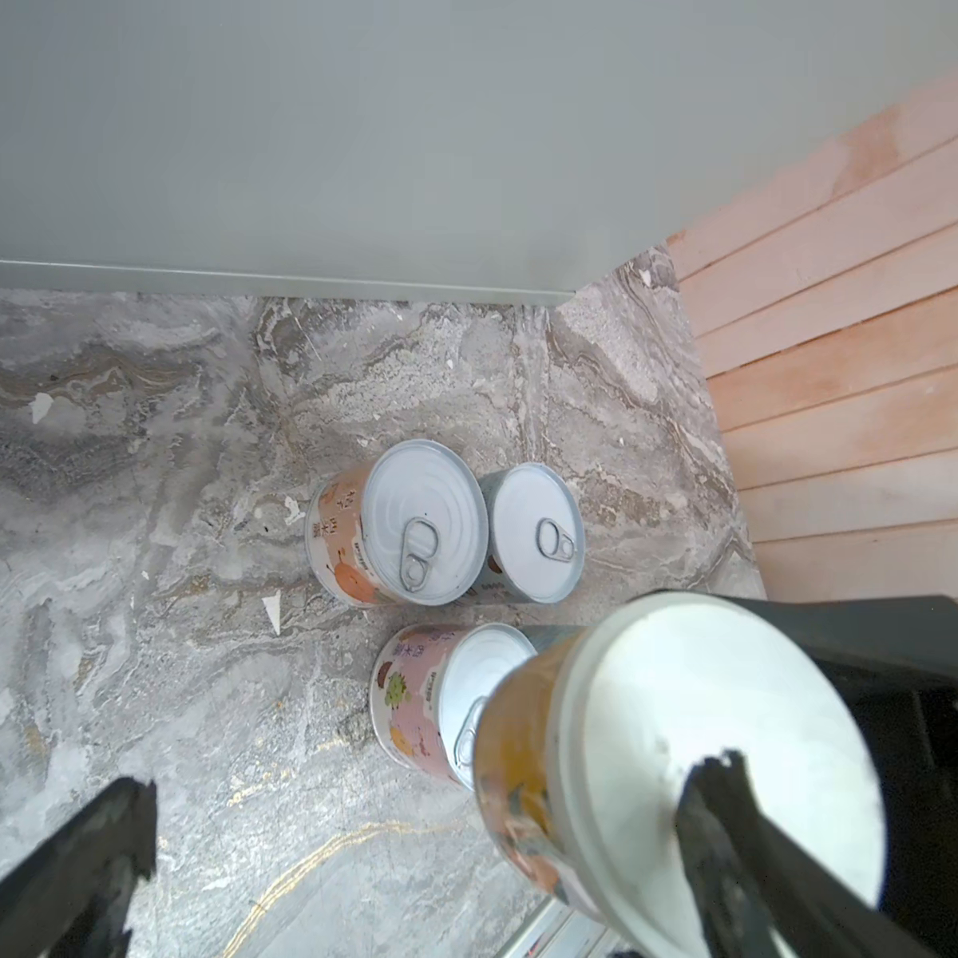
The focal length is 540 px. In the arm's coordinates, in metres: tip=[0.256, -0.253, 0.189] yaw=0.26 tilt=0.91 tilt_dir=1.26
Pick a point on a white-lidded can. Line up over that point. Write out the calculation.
White-lidded can: at (401, 513)
Going straight down, the gripper lands at: (171, 713)
Gap right in the picture ~ 0.080 m
Gap up in the picture ~ 0.082 m
Picture right, in the arm's axes = (cos(yaw), sin(yaw)) = (cos(0.26), sin(0.26)) = (0.966, 0.257)
Picture up, in the arm's axes = (-sin(yaw), cos(yaw)) = (-0.257, 0.966)
Move = gap right * picture right + gap up * picture up = 0.080 * (0.966, 0.257) + 0.082 * (-0.257, 0.966) = (0.056, 0.100) m
New position = tip + move = (0.256, -0.253) + (0.056, 0.100) = (0.312, -0.153) m
Distance to move = sqrt(0.056**2 + 0.100**2) = 0.115 m
Lined up to begin with (within 0.02 m)? 0.115 >= 0.02, so no
